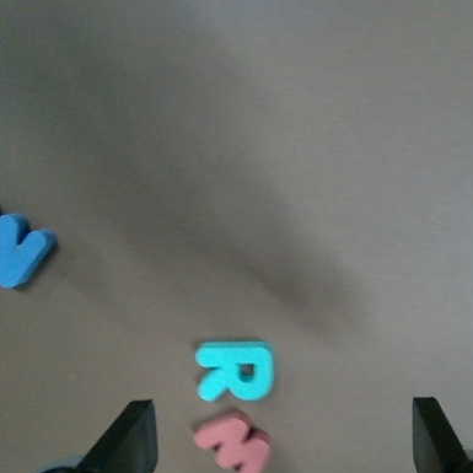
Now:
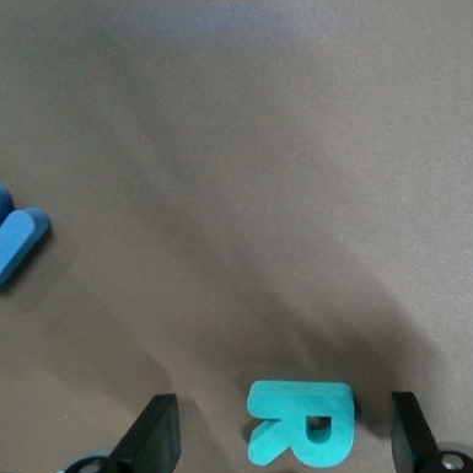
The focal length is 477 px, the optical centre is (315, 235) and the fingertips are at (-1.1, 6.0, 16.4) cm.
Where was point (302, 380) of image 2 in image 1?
[234, 340]
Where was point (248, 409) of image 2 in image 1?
[198, 362]
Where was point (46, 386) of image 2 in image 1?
[55, 355]
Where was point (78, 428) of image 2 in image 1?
[78, 384]
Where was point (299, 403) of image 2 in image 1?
[233, 356]
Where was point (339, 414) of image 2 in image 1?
[261, 362]
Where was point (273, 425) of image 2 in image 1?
[215, 372]
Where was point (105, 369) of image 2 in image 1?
[97, 341]
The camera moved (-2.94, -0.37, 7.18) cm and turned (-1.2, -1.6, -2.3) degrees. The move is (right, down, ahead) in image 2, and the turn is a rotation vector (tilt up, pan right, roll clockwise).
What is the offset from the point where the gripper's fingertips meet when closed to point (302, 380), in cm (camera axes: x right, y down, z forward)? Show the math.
Match in image 1: (234, 340)
Lens distortion: small
With the camera's turn undone = (234, 340) rotated by (1.2, 1.6, 2.3) degrees = (244, 326)
Shift in x = 244 - 302 = -58 px
Pixels from centre = 244 - 315 = -71 px
Depth = (focal length * move right - pixels from centre * move ahead) / shift = (477 * (-2.94) - (-71) * 7.18) / (-58) = (-1402.38 - (-509.78)) / (-58) = -892.6 / (-58) = 15.4 cm
Right of the camera = (x - centre x) * depth / focal length = (302 - 315) * 15.4 / 477 = -0.4 cm
Down from the camera = (y - centre y) * depth / focal length = (380 - 235) * 15.4 / 477 = 4.7 cm
Offset = (right, down, depth) - fingertips = (-0.4, 4.7, 15.4) - (-1.1, 6.0, 16.4) = (0.7, -1.3, -1.0) cm
Is that point where the fingertips would close? maybe
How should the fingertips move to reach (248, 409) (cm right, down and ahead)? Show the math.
Match in image 1: (198, 362)
Lens distortion: small
With the camera's turn undone = (198, 362) rotated by (1.2, 1.6, 2.3) degrees = (208, 346)
Shift in y = 346 - 409 = -63 px
Pixels from centre = 346 - 235 = 111 px
Depth = (focal length * move down - pixels from centre * move ahead) / shift = (477 * (-0.37) - 111 * 7.18) / (-63) = (-176.49 - 796.98) / (-63) = -973.47 / (-63) = 15.5 cm
Right of the camera = (x - centre x) * depth / focal length = (248 - 315) * 15.5 / 477 = -2.2 cm
Down from the camera = (y - centre y) * depth / focal length = (409 - 235) * 15.5 / 477 = 5.7 cm
Offset = (right, down, depth) - fingertips = (-2.2, 5.7, 15.5) - (-1.1, 6.0, 16.4) = (-1.1, -0.3, -0.9) cm
Is that point where the fingertips would close? yes
